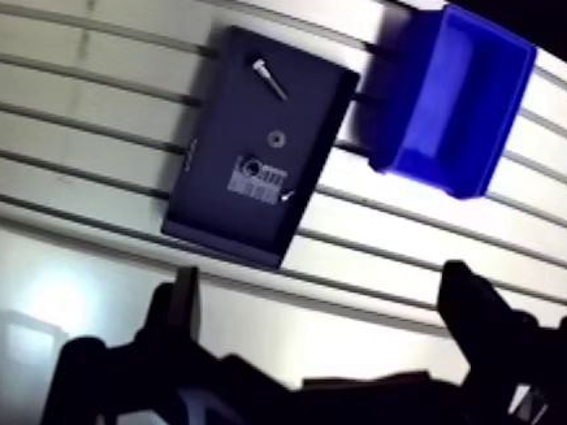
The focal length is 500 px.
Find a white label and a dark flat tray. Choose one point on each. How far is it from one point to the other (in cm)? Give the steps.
White label: pixel (249, 181), depth ≈ 48.9 cm
Dark flat tray: pixel (223, 216), depth ≈ 50.3 cm
Offset in the image plane ≈ 4.3 cm
Depth offset = 50.3 - 48.9 = 1.4 cm
Total distance = sqrt(offset in the image plane^2 + depth offset^2) = sqrt(4.3^2 + 1.4^2) = 4.5 cm
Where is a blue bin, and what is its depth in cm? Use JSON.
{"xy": [450, 98], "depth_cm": 46.2}
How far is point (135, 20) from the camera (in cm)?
43.5
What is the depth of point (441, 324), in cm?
57.0
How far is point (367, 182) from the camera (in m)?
0.497
